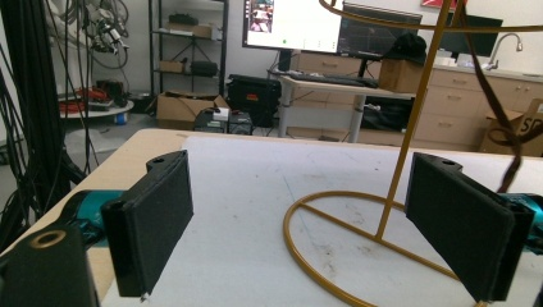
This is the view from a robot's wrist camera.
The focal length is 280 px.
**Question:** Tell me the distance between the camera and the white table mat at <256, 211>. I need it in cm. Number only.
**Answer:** 26.6

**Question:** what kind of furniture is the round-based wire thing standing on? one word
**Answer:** Table

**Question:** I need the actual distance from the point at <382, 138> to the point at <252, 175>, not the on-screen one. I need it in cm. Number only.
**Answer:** 291.8

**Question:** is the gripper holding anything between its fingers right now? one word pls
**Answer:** No

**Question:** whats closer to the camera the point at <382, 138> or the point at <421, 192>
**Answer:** point at <421, 192>

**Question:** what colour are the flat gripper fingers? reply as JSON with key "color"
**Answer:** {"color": "black"}

